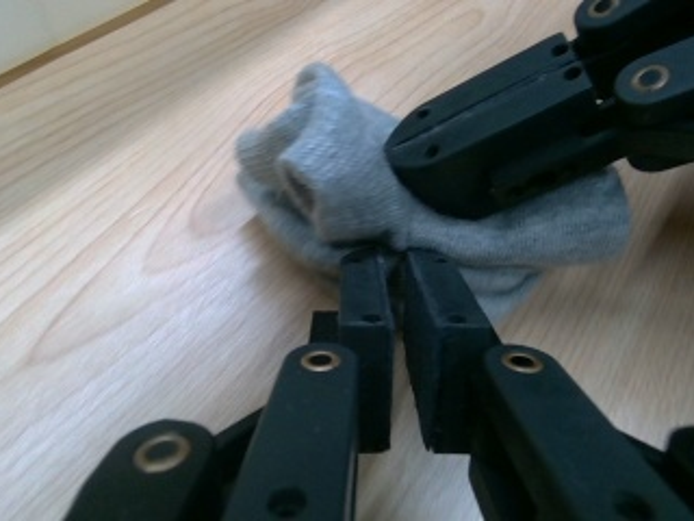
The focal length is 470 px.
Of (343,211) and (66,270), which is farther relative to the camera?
(66,270)

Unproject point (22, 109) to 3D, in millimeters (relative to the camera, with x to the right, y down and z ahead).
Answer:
(-94, -44, 136)

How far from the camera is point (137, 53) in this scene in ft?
0.51

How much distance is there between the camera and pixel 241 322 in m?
0.11

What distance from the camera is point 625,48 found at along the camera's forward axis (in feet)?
0.28

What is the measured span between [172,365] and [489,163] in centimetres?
7.8

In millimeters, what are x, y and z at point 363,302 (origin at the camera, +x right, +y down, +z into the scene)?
(2, 6, 72)

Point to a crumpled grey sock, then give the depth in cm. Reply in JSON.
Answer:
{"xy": [343, 185], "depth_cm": 8.1}

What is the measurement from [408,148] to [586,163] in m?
0.03

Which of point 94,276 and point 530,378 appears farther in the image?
point 94,276

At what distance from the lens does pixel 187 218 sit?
12.4 cm

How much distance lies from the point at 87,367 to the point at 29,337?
0.61 inches

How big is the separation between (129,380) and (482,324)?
78 mm

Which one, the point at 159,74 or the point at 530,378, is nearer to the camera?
the point at 530,378

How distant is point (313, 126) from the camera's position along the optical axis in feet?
0.27

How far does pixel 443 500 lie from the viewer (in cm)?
9.7

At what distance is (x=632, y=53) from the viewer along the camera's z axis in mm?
87

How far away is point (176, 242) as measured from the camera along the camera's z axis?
12.0 centimetres
